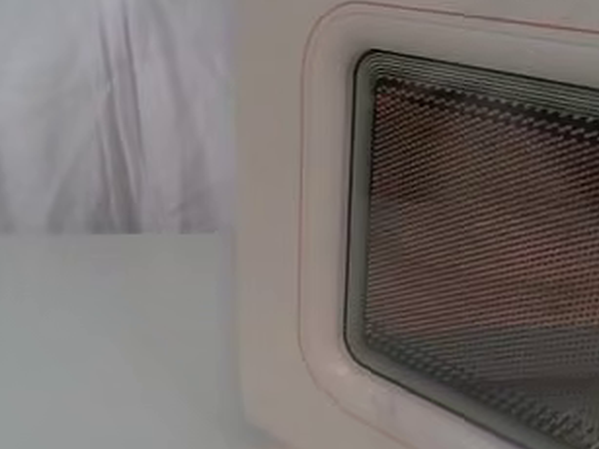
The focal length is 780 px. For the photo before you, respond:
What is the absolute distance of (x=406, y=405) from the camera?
294mm

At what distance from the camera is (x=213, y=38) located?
662mm

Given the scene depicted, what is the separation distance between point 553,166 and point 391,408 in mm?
118

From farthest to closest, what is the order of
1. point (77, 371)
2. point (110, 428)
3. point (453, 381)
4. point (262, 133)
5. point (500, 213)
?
point (77, 371)
point (110, 428)
point (262, 133)
point (453, 381)
point (500, 213)

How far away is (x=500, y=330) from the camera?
0.263 m

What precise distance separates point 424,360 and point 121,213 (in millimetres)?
476

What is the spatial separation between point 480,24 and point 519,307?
0.308ft

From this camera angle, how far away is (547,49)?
0.718ft

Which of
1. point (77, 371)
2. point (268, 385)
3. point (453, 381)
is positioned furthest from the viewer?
point (77, 371)

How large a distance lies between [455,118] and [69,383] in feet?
0.953

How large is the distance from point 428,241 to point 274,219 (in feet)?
0.232

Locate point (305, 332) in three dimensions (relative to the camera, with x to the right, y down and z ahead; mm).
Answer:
(3, 45, 322)

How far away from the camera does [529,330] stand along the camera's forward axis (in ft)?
0.836

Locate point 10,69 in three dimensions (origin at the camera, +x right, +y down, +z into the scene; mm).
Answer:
(-242, -130, 665)

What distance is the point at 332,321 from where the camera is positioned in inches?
12.24

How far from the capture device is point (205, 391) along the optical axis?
0.433 meters

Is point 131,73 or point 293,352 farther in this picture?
point 131,73

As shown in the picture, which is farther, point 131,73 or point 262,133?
point 131,73

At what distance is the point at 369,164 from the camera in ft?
0.929

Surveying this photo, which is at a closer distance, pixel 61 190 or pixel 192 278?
pixel 192 278

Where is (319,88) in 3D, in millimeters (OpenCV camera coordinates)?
(7, -49, 283)

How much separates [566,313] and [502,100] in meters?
0.071

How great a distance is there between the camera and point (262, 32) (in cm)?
29.5
